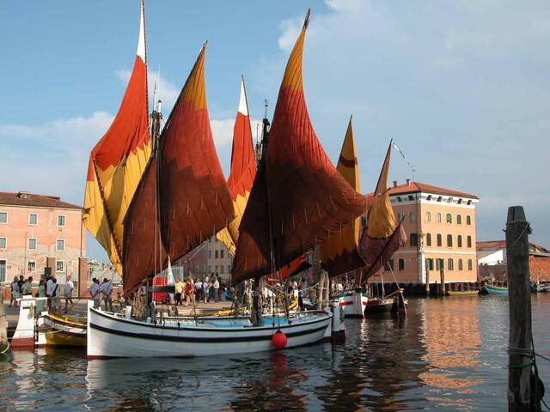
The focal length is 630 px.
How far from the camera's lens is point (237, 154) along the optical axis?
109ft

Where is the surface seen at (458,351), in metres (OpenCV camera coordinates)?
(6.69, 5.31, 22.89)

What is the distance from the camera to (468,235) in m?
79.9

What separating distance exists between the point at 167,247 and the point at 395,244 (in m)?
20.7

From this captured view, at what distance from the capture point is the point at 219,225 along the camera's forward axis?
22.4 m

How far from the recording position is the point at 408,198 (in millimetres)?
74312

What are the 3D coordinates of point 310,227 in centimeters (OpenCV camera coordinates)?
(136, 80, 2394)

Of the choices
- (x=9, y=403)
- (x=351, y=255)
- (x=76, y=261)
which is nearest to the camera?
(x=9, y=403)

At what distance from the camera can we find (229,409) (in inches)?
540

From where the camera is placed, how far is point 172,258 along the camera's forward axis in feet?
72.2

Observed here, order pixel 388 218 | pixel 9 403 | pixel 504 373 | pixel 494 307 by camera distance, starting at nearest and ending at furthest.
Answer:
pixel 9 403 → pixel 504 373 → pixel 388 218 → pixel 494 307

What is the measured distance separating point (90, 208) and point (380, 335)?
45.4ft

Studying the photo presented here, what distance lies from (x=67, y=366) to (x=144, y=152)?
30.5 feet

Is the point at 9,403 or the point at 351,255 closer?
the point at 9,403

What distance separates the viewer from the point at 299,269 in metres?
28.6

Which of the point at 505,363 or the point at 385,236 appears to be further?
the point at 385,236

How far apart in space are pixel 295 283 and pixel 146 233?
14.9m

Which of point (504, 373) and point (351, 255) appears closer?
point (504, 373)

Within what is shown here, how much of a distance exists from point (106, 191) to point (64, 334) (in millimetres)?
5446

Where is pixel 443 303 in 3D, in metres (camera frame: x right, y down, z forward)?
(14.87, 8.63, 55.59)

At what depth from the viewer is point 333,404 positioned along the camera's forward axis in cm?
1410

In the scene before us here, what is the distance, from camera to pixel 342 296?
38531 mm

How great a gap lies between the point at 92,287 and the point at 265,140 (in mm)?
9351
